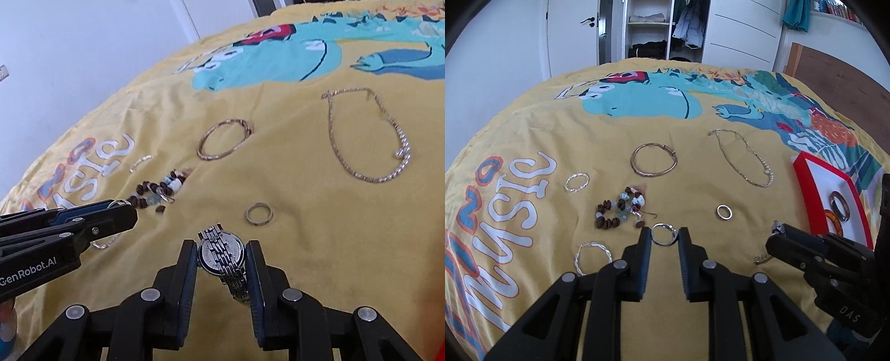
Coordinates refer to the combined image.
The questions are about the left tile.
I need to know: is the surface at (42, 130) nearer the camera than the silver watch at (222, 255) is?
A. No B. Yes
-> A
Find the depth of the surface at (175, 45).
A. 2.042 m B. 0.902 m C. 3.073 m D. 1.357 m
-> A
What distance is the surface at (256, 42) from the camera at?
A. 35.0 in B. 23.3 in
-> B
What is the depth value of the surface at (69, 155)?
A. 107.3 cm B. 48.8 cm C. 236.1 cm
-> B
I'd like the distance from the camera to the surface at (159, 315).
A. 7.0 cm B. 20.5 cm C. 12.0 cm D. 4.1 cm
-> A
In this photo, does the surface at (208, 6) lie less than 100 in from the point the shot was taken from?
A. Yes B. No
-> A
